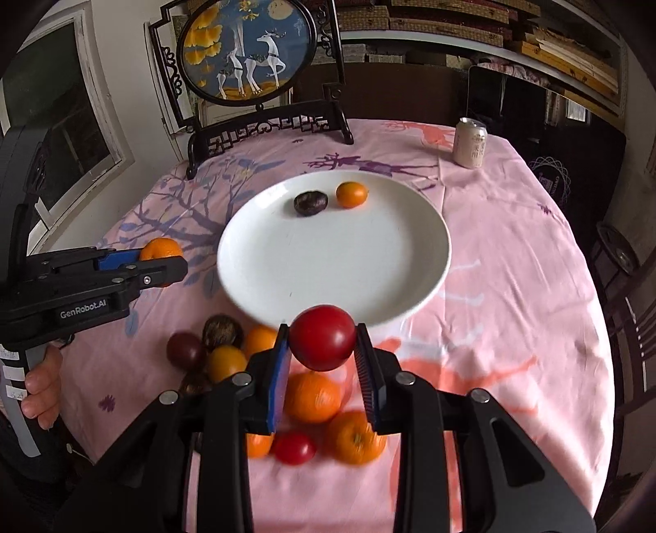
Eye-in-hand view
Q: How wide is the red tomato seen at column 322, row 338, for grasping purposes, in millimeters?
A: It's about 30 millimeters across.
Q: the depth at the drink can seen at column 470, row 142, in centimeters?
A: 36.1 centimeters.
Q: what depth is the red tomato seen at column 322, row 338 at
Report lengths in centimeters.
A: Maybe 10.4 centimeters.
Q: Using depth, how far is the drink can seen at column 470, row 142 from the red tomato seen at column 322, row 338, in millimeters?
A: Somewhere around 451 millimeters.
